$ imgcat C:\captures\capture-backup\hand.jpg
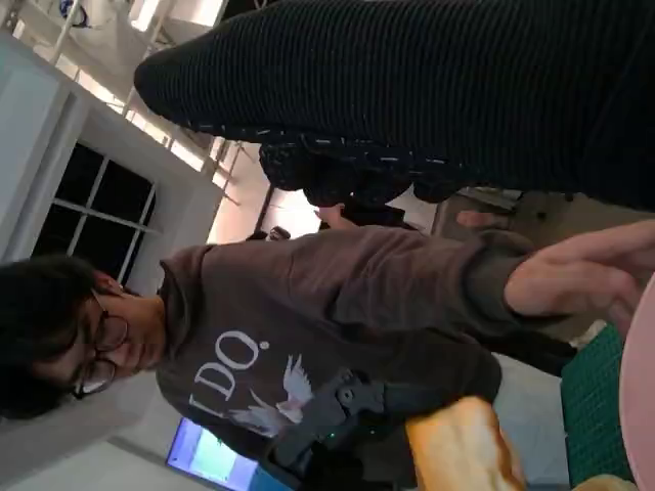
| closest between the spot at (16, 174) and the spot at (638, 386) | The spot at (638, 386). |
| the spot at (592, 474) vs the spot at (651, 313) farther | The spot at (592, 474). |
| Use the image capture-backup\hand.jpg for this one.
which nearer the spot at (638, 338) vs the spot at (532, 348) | The spot at (638, 338). |
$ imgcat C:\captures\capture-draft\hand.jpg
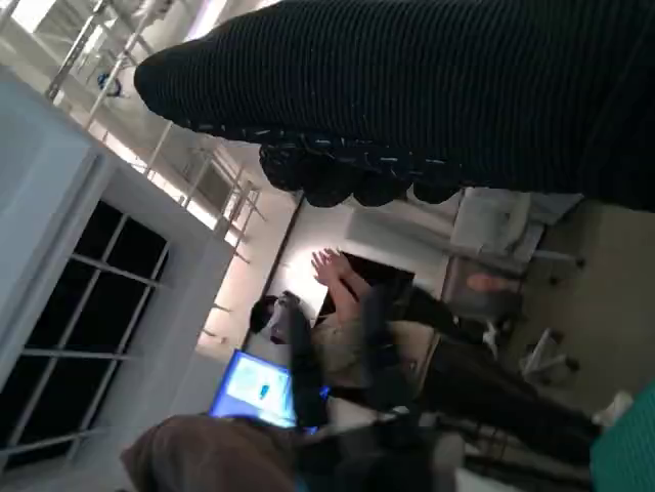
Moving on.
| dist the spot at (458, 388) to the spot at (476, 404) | 88 mm. |
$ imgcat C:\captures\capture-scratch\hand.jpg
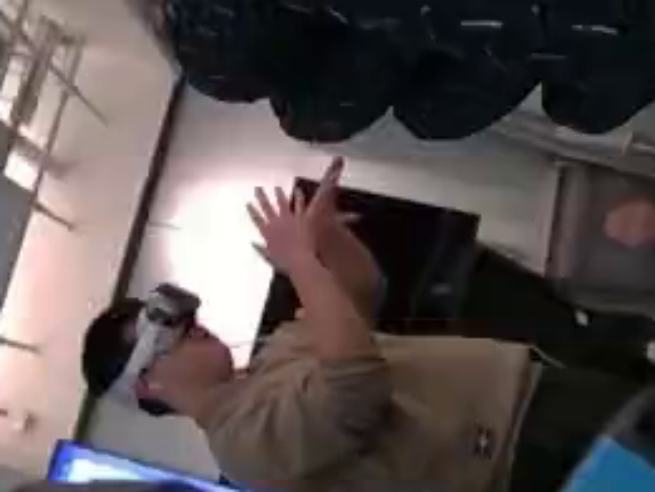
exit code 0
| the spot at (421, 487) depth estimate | 1641 mm. |
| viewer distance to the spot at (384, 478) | 1621 mm. |
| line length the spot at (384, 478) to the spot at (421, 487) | 68 mm. |
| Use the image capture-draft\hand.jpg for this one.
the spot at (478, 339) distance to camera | 2525 mm. |
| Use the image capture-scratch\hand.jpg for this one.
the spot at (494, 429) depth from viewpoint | 1637 mm. |
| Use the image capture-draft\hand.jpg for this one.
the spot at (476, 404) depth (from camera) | 1544 mm. |
